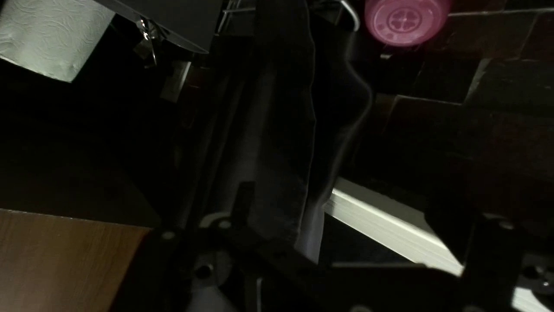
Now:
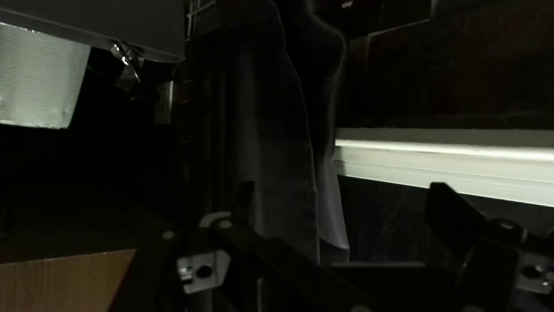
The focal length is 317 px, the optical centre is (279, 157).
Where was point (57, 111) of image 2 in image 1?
[64, 64]
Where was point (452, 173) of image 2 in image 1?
[439, 257]
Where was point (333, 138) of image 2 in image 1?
[331, 186]
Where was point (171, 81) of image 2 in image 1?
[189, 62]
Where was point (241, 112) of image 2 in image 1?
[248, 129]
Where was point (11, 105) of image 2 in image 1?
[18, 46]
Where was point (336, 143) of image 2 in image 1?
[334, 191]
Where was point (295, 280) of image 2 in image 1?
on the gripper
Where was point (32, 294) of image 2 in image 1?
out of view
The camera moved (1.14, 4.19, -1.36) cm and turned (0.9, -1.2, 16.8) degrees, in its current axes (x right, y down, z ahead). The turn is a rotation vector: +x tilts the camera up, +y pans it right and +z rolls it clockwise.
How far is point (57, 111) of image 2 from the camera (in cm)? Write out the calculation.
Same point in image 1: (64, 64)
Lens distortion: small
Corrected for the turn = (64, 64) rotated by (-0.9, 1.2, -16.8) degrees = (58, 134)
Parallax in y = 134 - 111 = 23 px
Pixels from centre = 134 - 157 = -23 px
Depth = (focal length * move down - pixels from centre * move ahead) / parallax = (317 * 4.19 - (-23) * (-1.36)) / 23 = (1328.23 - 31.28) / 23 = 1296.95 / 23 = 56.4 cm
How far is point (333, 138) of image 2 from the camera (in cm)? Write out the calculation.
Same point in image 1: (331, 186)
Lens distortion: small
Corrected for the turn = (331, 186) rotated by (-0.9, 1.2, -16.8) degrees = (345, 174)
Parallax in y = 174 - 138 = 36 px
Pixels from centre = 174 - 157 = 17 px
Depth = (focal length * move down - pixels from centre * move ahead) / parallax = (317 * 4.19 - 17 * (-1.36)) / 36 = (1328.23 - (-23.12)) / 36 = 1351.35 / 36 = 37.5 cm
